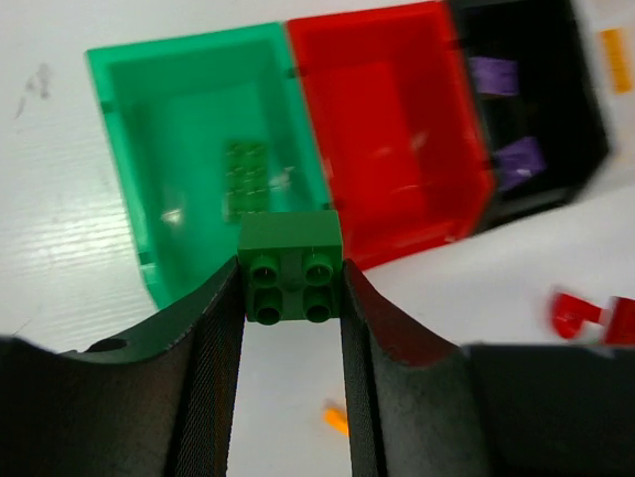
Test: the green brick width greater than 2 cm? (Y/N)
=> Y
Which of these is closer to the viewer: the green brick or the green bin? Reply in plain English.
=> The green brick sits closer.
